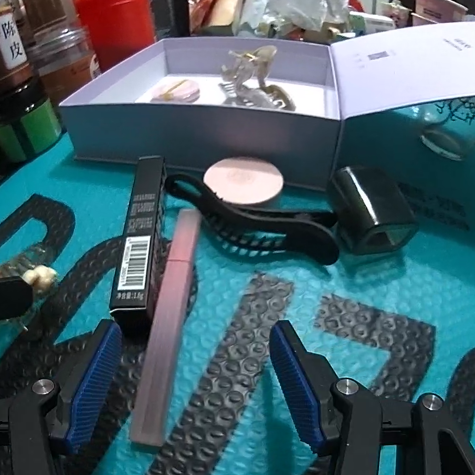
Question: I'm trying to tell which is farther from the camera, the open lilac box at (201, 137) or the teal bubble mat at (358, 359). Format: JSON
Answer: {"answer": "open lilac box"}

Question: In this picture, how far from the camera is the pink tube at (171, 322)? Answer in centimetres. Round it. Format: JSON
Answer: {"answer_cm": 14}

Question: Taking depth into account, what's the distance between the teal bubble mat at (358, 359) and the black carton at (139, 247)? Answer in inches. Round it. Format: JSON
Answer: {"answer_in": 5}

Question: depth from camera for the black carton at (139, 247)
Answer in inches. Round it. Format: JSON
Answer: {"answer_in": 6}

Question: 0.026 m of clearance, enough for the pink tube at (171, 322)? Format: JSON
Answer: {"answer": true}

